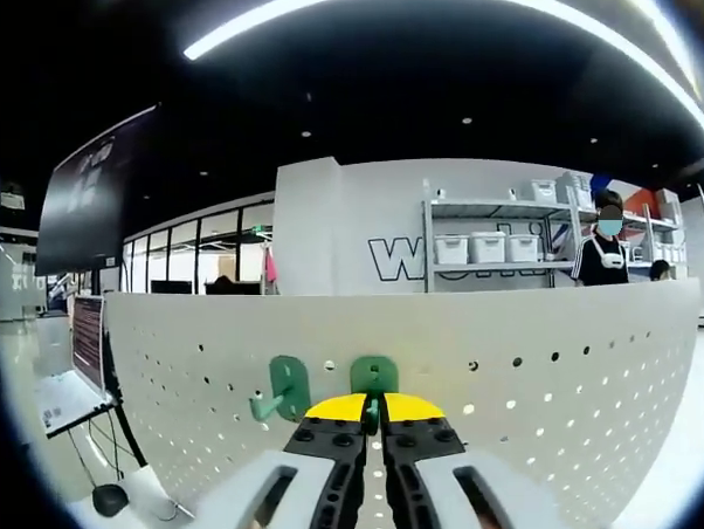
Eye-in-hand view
Query: Which of these is closer to the viewer: point (422, 245) or the white pegboard near (544, 387)?
Result: That would be the white pegboard near (544, 387).
Query: Which of these is closer to the viewer: the hook near (373, 375) or point (263, 258)?
Result: That would be the hook near (373, 375).
Query: Which of these is closer to the viewer: point (520, 337) or point (365, 205)?
Result: That would be point (520, 337).
Query: Which of these is closer to the viewer: point (344, 83) or point (568, 314)?
Result: That would be point (568, 314).
Query: Depth to point (542, 323), please.
Result: 10.0 centimetres, roughly.
Query: Compute the norm of the vector from the hook near (373, 375) to the white pegboard near (544, 387).
Result: They're about 10.1 centimetres apart.
